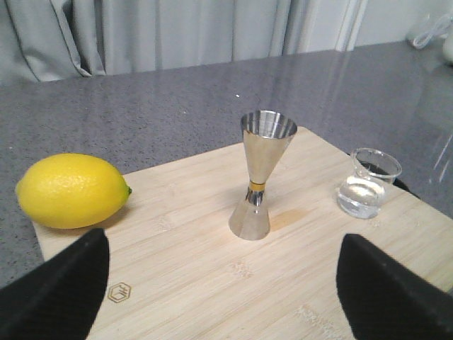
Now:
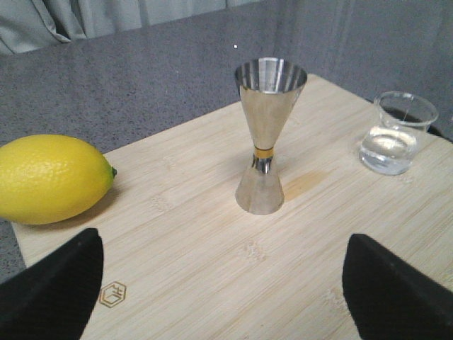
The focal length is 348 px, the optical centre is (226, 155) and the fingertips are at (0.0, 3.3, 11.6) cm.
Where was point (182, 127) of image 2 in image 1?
[187, 161]
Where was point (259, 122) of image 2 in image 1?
[256, 160]
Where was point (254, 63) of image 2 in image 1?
[257, 113]
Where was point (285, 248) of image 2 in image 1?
[268, 269]
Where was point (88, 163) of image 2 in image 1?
[111, 180]
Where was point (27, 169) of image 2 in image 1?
[63, 180]
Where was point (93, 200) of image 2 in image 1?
[111, 211]
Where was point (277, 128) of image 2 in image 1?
[270, 168]
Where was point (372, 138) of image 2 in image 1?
[348, 186]
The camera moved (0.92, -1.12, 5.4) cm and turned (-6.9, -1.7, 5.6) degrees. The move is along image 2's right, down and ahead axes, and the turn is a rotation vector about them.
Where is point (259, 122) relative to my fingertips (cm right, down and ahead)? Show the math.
Match in image 1: (256, 160)
Lens distortion: small
Without the rotation = (256, 160) rotated by (6.9, 1.7, -5.6) degrees = (265, 114)
Shift in y = 114 - 122 = -8 px, too small to triangulate
Depth by eye ~ 23.1 cm
Right of the camera = (x - centre x) * depth / focal length = (259 - 226) * 23.1 / 348 = 2.2 cm
Down from the camera = (y - centre y) * depth / focal length = (122 - 155) * 23.1 / 348 = -2.2 cm
Offset = (right, down, depth) - fingertips = (2.2, -2.2, 23.1) - (0.0, 3.3, 11.6) = (2.2, -5.5, 11.5) cm
Between the fingers? no
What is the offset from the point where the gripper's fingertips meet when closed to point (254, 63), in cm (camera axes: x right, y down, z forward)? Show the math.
Match in image 1: (257, 113)
Lens distortion: small
Without the rotation = (257, 113) rotated by (6.9, 1.7, -5.6) degrees = (262, 66)
Shift in x = 262 - 254 = 8 px, too small to triangulate
Depth by eye ~ 23.3 cm
Right of the camera = (x - centre x) * depth / focal length = (254 - 226) * 23.3 / 348 = 1.9 cm
Down from the camera = (y - centre y) * depth / focal length = (63 - 155) * 23.3 / 348 = -6.2 cm
Offset = (right, down, depth) - fingertips = (1.9, -6.2, 23.3) - (0.0, 3.3, 11.6) = (1.9, -9.5, 11.7) cm
Between the fingers? no
